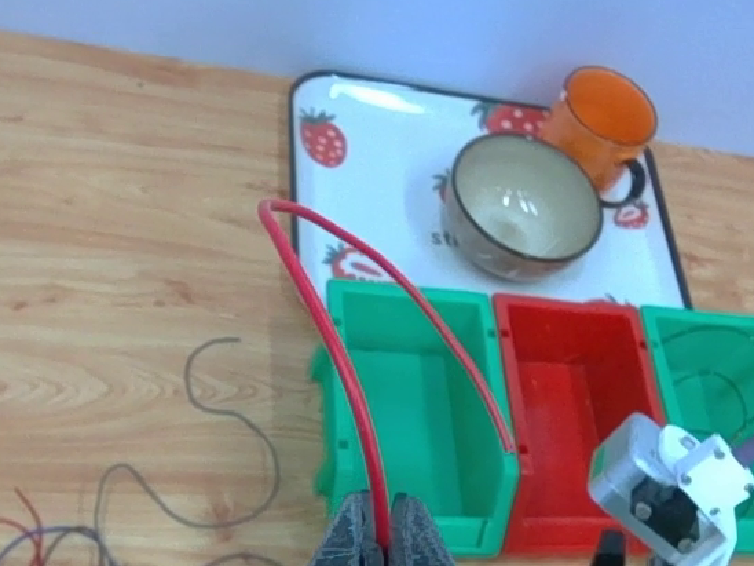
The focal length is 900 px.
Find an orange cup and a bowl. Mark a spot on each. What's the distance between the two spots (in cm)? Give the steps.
Orange cup: pixel (601, 124), depth ≈ 77.8 cm
Bowl: pixel (522, 200), depth ≈ 76.2 cm
Difference in the image plane ≈ 10.1 cm
Depth difference = 77.8 − 76.2 = 1.6 cm
Distance = √(difference in the image plane² + depth difference²) = √(10.1² + 1.6²) = 10.2 cm
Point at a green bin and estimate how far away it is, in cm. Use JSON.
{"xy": [449, 464], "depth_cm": 66.0}
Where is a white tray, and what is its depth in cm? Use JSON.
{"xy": [394, 134], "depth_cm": 79.5}
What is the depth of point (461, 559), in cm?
63.1
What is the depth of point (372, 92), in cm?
80.1
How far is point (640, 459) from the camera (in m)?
0.293
